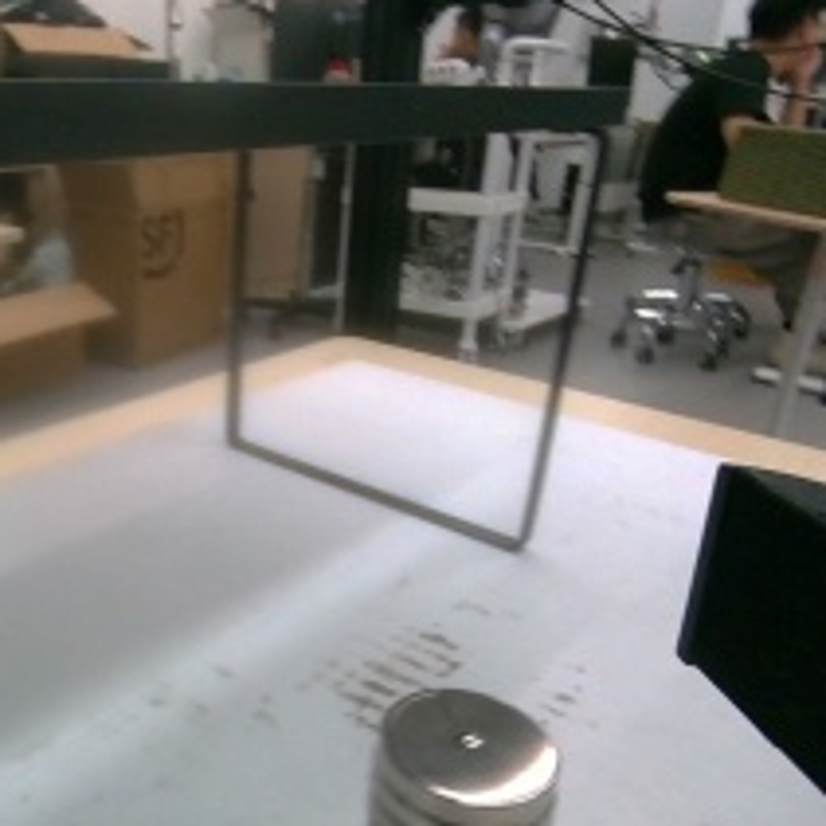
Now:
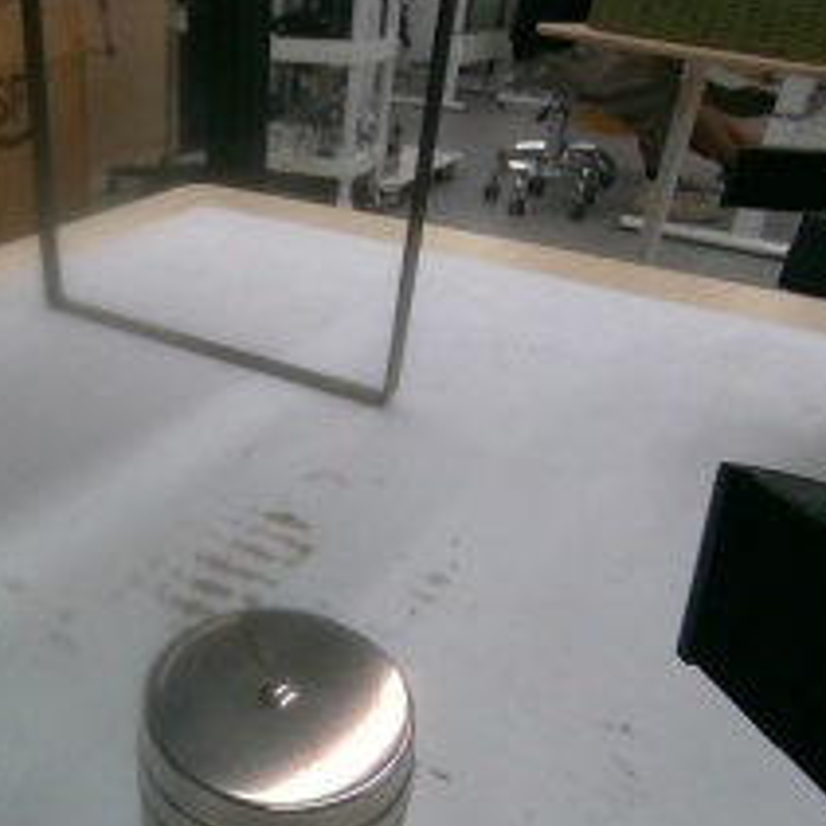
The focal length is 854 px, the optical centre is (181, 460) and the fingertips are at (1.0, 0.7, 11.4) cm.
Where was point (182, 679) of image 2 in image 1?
[404, 723]
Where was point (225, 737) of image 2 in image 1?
[436, 761]
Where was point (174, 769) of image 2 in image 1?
[405, 776]
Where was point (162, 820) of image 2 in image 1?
[391, 812]
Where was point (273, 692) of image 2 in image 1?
[464, 738]
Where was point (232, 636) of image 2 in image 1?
[433, 702]
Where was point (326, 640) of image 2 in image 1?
[498, 711]
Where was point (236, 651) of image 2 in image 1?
[437, 712]
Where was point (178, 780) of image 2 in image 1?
[407, 784]
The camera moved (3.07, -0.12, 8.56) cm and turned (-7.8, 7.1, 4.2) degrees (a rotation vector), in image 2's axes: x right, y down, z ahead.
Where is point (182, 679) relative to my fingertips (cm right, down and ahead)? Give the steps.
Same point in image 1: (404, 723)
Lens distortion: small
With the camera's turn undone = (404, 723) rotated by (7.8, -7.1, -4.2) degrees = (302, 583)
Disparity in x = 302 - 182 = 120 px
Pixels from centre = 302 - 181 = 121 px
Depth = (focal length · move right - pixels from centre · move ahead) / disparity = (854 · 3.07 - 121 · 8.56) / 120 = (2621.78 - 1035.76) / 120 = 1586.02 / 120 = 13.2 cm
Right of the camera = (x - centre x) · depth / focal length = (182 - 181) · 13.2 / 854 = 0.0 cm
Down from the camera = (y - centre y) · depth / focal length = (679 - 460) · 13.2 / 854 = 3.4 cm
From the fingertips = (right, down, depth) - fingertips = (0.0, 3.4, 13.2) - (1.0, 0.7, 11.4) = (-1.0, 2.7, 1.8) cm
If I closed now, would that point be between the fingertips? no
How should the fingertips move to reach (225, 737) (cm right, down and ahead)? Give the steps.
Same point in image 1: (436, 761)
Lens distortion: small
With the camera's turn undone = (436, 761) rotated by (7.8, -7.1, -4.2) degrees = (333, 615)
Disparity in y = 615 - 737 = -122 px
Pixels from centre = 615 - 460 = 155 px
Depth = (focal length · move down - pixels from centre · move ahead) / disparity = (854 · (-0.12) - 155 · 8.56) / (-122) = (-102.48 - 1326.8) / (-122) = -1429.28 / (-122) = 11.7 cm
Right of the camera = (x - centre x) · depth / focal length = (225 - 181) · 11.7 / 854 = 0.6 cm
Down from the camera = (y - centre y) · depth / focal length = (737 - 460) · 11.7 / 854 = 3.8 cm
From the fingertips = (right, down, depth) - fingertips = (0.6, 3.8, 11.7) - (1.0, 0.7, 11.4) = (-0.4, 3.1, 0.3) cm
If I closed now, would that point be between the fingertips? no
